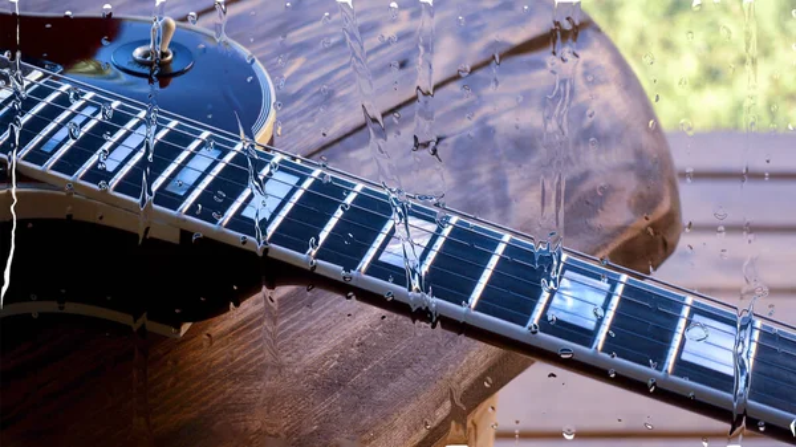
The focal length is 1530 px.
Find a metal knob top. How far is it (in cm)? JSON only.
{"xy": [165, 43], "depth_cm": 88.9}
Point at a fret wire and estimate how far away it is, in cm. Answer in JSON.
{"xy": [678, 336], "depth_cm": 74.6}
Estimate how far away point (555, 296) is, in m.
0.759
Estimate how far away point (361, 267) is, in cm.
76.2
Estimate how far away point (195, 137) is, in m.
0.821
